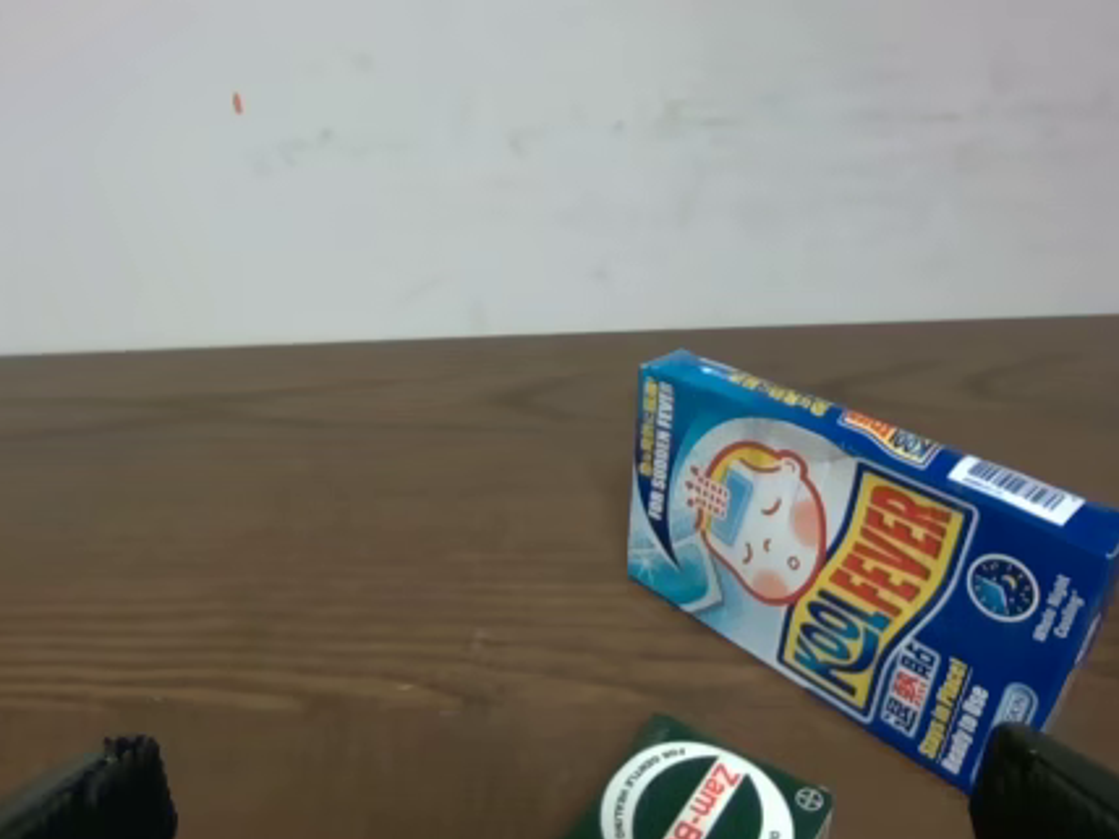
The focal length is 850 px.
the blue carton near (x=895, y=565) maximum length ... 0.17 meters
